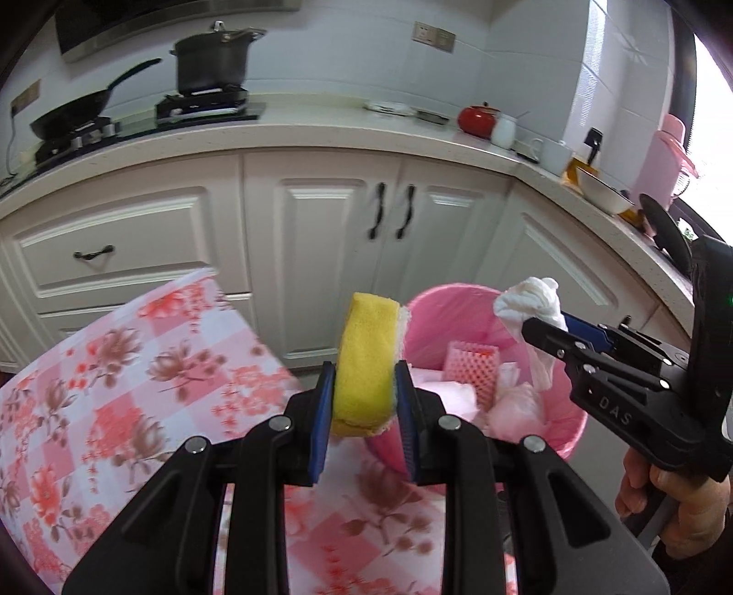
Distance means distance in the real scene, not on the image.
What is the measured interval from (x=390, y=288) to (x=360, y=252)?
15.1 centimetres

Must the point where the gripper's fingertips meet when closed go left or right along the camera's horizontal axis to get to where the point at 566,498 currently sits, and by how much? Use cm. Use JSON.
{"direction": "right", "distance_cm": 5.2}

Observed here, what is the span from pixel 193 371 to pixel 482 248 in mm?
707

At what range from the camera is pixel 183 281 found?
1.185 ft

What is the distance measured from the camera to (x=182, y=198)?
41.3 centimetres

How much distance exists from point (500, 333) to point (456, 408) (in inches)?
5.22

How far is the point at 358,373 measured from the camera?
0.12m

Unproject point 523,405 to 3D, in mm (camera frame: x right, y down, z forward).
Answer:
(186, 123, 279)

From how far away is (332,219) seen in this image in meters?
0.54

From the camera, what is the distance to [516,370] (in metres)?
0.34

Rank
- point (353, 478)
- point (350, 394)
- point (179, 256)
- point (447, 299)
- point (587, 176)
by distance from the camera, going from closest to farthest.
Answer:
point (350, 394) → point (353, 478) → point (447, 299) → point (587, 176) → point (179, 256)

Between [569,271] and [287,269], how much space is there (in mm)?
605

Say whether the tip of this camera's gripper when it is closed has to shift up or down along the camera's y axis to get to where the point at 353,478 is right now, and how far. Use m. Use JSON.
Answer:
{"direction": "down", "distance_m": 0.124}

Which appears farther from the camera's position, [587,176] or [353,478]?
[587,176]

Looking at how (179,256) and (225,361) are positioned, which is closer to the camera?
(225,361)

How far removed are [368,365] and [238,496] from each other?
78 mm

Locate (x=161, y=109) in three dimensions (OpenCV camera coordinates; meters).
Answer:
(-0.467, -0.439, 0.403)

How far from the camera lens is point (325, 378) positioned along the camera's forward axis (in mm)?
106

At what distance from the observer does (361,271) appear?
664 mm

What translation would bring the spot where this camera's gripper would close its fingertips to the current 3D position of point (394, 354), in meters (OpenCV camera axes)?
(0.013, -0.011, -0.008)

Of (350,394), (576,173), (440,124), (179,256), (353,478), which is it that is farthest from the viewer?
(440,124)

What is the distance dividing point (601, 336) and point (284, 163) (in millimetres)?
496

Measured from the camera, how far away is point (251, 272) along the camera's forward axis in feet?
1.89

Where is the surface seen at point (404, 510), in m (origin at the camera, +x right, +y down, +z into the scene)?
(0.035, 0.185, 0.199)

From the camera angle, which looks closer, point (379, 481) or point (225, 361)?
point (379, 481)

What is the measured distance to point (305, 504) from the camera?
0.627ft

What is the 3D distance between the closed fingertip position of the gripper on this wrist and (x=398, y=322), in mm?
30
